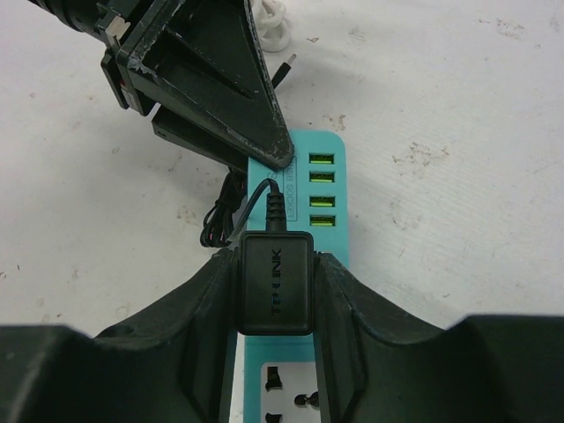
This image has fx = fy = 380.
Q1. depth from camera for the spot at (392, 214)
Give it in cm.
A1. Approx. 25.4 cm

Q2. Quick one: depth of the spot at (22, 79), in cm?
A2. Approx. 39.8 cm

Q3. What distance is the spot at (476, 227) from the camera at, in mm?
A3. Approx. 239 mm

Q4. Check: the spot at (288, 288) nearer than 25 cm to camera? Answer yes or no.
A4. Yes

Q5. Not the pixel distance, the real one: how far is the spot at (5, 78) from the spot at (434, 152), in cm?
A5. Approx. 43.7 cm

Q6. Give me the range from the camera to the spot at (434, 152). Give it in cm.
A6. Approx. 26.9 cm

